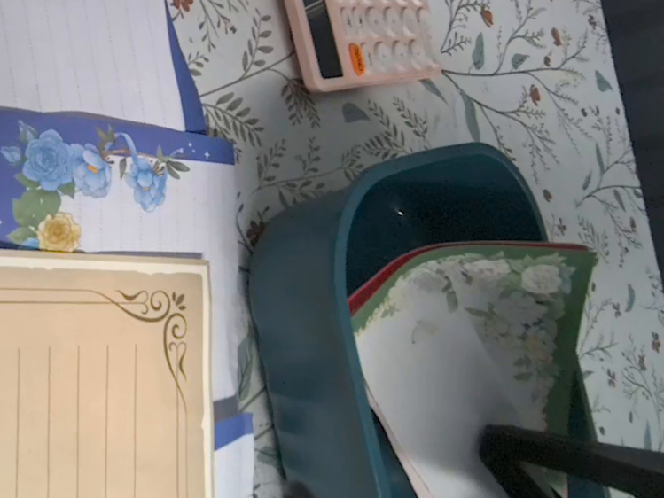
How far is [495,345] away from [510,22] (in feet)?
0.961

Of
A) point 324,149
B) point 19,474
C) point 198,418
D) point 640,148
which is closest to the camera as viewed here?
point 19,474

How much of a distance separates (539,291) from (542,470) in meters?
0.072

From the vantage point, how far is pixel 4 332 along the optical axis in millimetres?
190

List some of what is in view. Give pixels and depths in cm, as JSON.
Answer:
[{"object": "tan sheet", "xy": [41, 400], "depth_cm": 20.0}, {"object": "stationery paper", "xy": [447, 381], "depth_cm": 30.4}]

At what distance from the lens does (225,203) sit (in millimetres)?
276

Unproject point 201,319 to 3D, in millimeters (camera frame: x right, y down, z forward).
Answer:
(-55, 28, 253)

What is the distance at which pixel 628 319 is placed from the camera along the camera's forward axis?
0.598m

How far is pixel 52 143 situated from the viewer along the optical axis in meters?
0.210

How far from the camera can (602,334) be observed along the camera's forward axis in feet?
1.838

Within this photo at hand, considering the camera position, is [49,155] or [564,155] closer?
[49,155]

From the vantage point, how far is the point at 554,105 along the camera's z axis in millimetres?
554

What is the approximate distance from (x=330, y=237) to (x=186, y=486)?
0.356ft

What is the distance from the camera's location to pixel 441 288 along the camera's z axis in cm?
30.1

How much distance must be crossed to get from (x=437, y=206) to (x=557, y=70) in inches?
10.26

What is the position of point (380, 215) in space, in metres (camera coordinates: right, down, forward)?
(0.023, -0.018, 0.358)

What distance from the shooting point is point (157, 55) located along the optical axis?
0.245m

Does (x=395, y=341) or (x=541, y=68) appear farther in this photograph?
(x=541, y=68)
